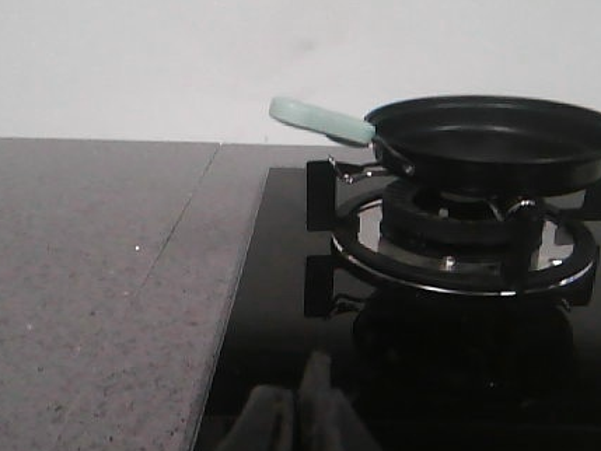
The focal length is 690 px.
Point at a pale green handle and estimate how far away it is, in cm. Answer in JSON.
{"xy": [352, 129], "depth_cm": 37.9}
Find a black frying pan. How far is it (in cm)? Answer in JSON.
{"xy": [489, 146], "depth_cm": 50.1}
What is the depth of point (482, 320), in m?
0.381
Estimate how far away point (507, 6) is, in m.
0.671
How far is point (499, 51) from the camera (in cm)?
69.1
